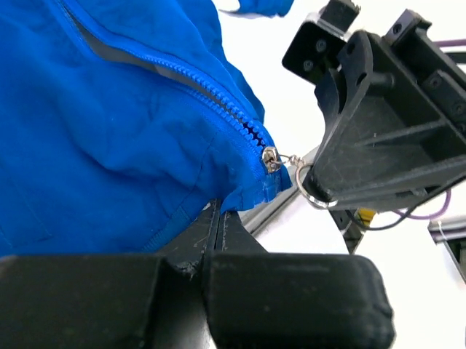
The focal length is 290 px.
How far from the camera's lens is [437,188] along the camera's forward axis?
5.88 inches

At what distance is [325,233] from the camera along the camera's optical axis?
14.94 inches

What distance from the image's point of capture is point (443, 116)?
14.1 centimetres

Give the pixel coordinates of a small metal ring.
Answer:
[310,191]

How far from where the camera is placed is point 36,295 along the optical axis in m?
0.03

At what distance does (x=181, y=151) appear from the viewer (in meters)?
0.17

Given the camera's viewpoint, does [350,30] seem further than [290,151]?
No

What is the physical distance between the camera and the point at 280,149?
38.5 centimetres

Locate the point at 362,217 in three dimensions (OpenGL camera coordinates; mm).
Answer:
(216, -67, -476)

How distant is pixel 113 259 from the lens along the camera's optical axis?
34 millimetres

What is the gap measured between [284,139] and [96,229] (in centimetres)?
29.0

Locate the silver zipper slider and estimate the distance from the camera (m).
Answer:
(271, 158), 0.141 m

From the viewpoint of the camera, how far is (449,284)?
63.8 cm

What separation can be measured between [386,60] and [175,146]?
0.13m

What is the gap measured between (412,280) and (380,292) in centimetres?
60.5

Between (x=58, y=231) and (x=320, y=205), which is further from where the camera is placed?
(x=58, y=231)

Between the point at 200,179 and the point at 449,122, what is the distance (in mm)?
131

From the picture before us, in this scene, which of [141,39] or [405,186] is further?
[141,39]

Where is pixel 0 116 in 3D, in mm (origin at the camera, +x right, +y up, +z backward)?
(-136, 35, -165)
